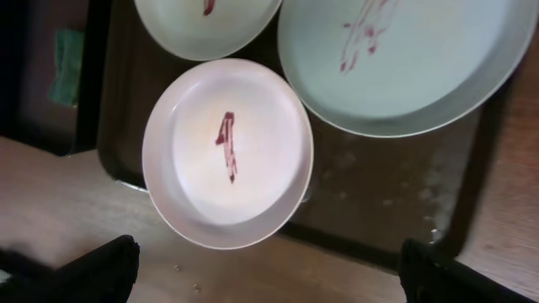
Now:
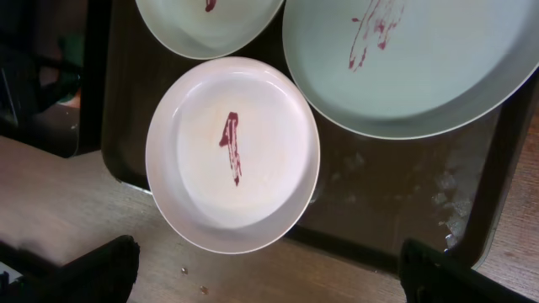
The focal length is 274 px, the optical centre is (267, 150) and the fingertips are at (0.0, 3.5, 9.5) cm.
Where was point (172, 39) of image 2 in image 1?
[171, 41]
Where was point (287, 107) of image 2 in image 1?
[282, 107]
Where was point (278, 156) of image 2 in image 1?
[272, 155]
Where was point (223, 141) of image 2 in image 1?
[219, 140]
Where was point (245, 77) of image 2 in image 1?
[241, 79]
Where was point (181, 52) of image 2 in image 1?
[179, 54]
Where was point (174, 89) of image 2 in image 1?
[172, 88]
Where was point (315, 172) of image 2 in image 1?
[308, 170]
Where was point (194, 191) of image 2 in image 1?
[189, 188]
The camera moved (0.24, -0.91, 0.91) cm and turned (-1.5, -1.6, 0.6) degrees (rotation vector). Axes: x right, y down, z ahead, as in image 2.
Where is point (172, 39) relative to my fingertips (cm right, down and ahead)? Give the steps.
Match in image 1: (171, 41)
Lens distortion: small
Without the rotation = (171, 41) rotated by (1.5, 1.6, -0.6) degrees = (177, 35)
Parallax in x = 177 − 172 = 5 px, too small to triangulate
Depth by eye ≈ 29.2 cm
Right of the camera = (x − centre x) × depth ÷ focal length = (172 − 267) × 29.2 ÷ 274 = -10.1 cm
Down from the camera = (y − centre y) × depth ÷ focal length = (39 − 150) × 29.2 ÷ 274 = -11.8 cm
From the fingertips = (right, down, depth) − fingertips = (-10.1, -11.8, 29.2) − (0.0, 3.5, 9.5) = (-10.1, -15.3, 19.7) cm
Would the fingertips close on that exact spot? no
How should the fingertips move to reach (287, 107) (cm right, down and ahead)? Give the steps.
Match in image 1: (282, 107)
Lens distortion: small
Without the rotation = (282, 107) rotated by (1.5, 1.6, -0.6) degrees = (289, 99)
Parallax in y = 99 − 107 = -8 px, too small to triangulate
Depth by eye ≈ 25.0 cm
Right of the camera = (x − centre x) × depth ÷ focal length = (287 − 267) × 25.0 ÷ 274 = 1.8 cm
Down from the camera = (y − centre y) × depth ÷ focal length = (107 − 150) × 25.0 ÷ 274 = -3.9 cm
From the fingertips = (right, down, depth) − fingertips = (1.8, -3.9, 25.0) − (0.0, 3.5, 9.5) = (1.8, -7.4, 15.5) cm
Would the fingertips close on that exact spot? no
